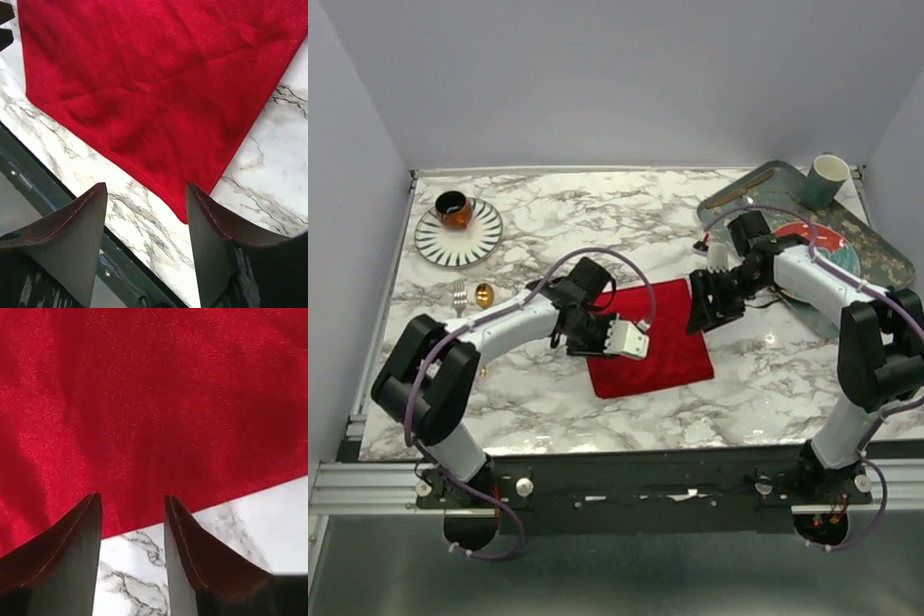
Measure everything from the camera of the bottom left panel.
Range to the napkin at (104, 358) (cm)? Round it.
The napkin at (104, 358) sits about 15cm away.
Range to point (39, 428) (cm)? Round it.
Point (39, 428) sits about 17cm away.
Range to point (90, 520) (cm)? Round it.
Point (90, 520) sits about 12cm away.
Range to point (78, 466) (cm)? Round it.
Point (78, 466) sits about 17cm away.
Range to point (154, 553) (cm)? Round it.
Point (154, 553) sits about 19cm away.
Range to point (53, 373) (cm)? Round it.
Point (53, 373) sits about 16cm away.
